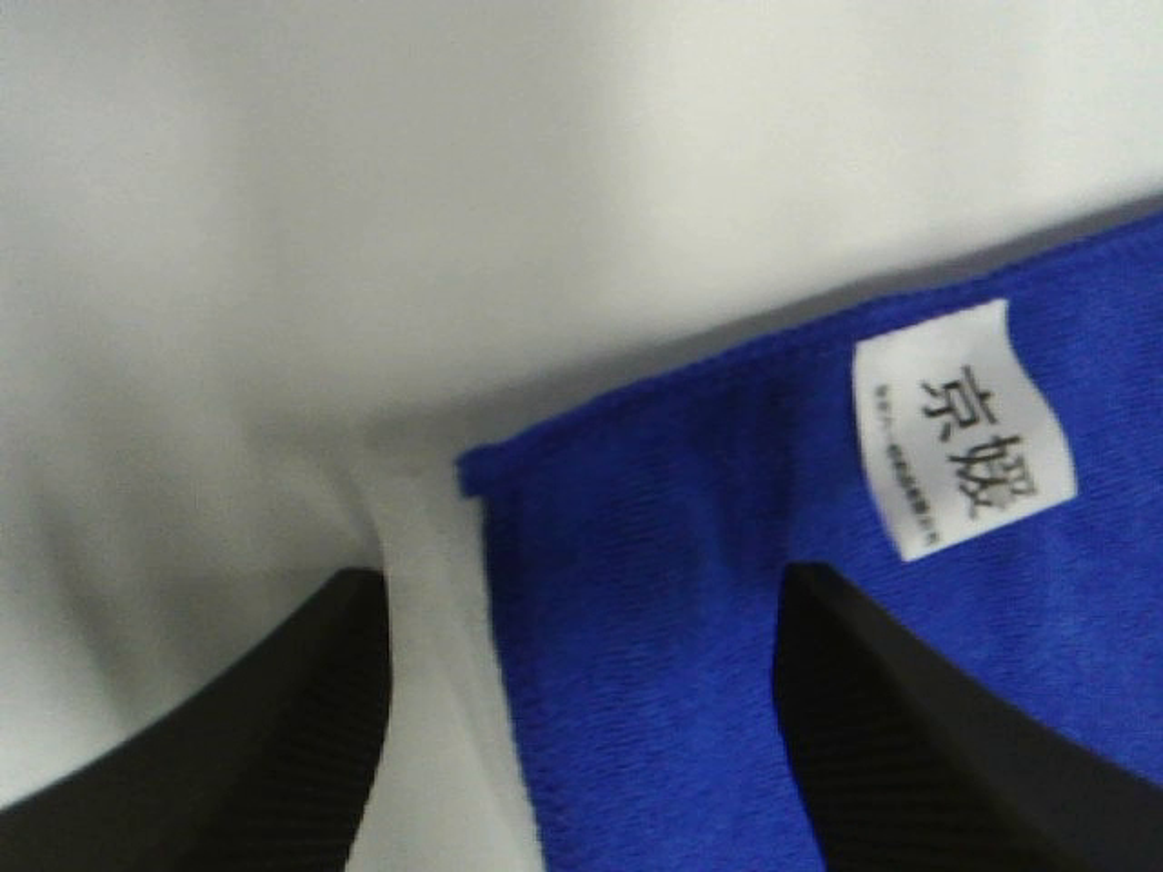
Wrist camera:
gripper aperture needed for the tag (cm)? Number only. 2.7
